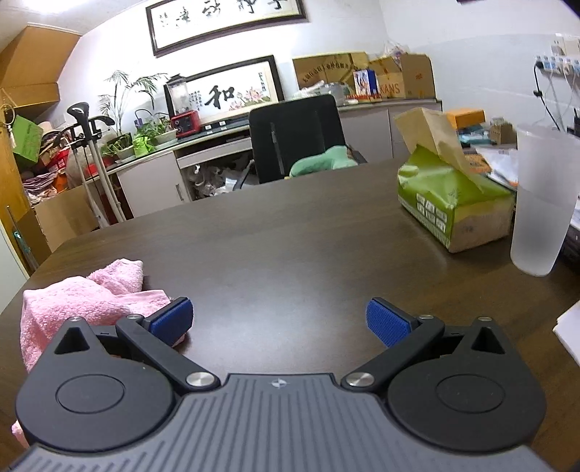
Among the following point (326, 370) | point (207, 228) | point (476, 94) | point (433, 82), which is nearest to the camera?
point (326, 370)

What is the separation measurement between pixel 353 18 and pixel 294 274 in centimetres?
222.3

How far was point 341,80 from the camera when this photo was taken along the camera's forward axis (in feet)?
5.781

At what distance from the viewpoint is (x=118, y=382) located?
48mm

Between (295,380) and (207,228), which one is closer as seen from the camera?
(295,380)

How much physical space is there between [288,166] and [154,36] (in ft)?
5.190

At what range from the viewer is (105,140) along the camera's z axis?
1.559m

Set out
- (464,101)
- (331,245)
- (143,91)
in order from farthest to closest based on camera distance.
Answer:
(143,91)
(464,101)
(331,245)

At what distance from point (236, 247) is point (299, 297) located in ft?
0.446

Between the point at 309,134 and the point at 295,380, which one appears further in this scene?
the point at 309,134

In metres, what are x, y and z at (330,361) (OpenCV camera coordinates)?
(0.034, 0.088, 0.175)

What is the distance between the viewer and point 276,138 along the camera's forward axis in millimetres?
1253

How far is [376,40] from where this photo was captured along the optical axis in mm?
1634

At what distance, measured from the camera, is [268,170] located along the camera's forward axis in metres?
1.280

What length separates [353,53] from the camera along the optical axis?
166.8 cm

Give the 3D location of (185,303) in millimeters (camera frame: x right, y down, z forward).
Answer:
(-45, 32, 120)

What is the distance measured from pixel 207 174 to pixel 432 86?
155.5 cm

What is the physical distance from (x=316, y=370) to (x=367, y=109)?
151.8 cm

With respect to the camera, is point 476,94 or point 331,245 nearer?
point 331,245

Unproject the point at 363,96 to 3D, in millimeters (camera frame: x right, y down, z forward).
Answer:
(499, -849, 1436)

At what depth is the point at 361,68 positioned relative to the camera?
5.650 feet

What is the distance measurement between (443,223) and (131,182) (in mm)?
1660

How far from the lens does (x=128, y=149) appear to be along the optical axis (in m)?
1.439
